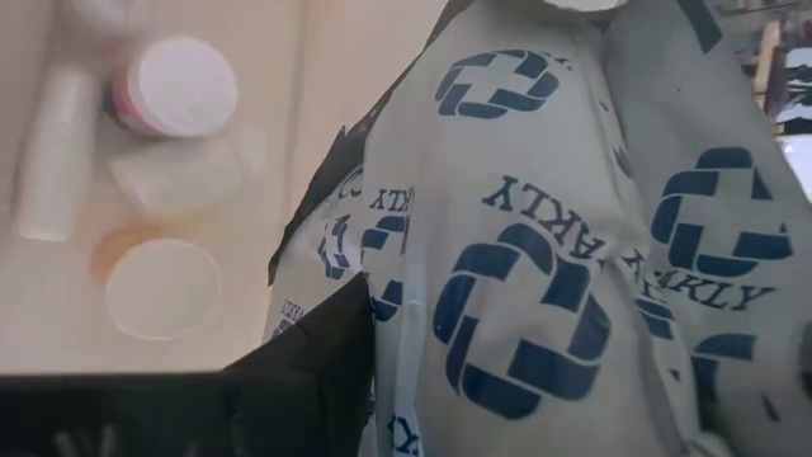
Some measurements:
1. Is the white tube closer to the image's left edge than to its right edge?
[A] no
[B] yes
B
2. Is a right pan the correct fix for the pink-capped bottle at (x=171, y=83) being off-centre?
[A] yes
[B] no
B
